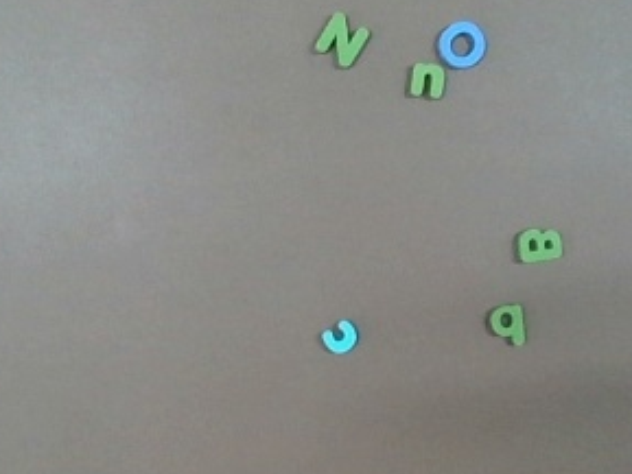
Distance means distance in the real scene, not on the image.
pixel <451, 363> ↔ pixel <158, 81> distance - 30.8 centimetres.
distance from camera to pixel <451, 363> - 65.9 centimetres.
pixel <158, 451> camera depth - 64.9 centimetres.
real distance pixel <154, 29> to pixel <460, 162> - 24.7 centimetres.
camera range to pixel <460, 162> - 65.2 centimetres.
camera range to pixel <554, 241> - 65.7 centimetres.
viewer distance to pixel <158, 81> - 63.8 centimetres.
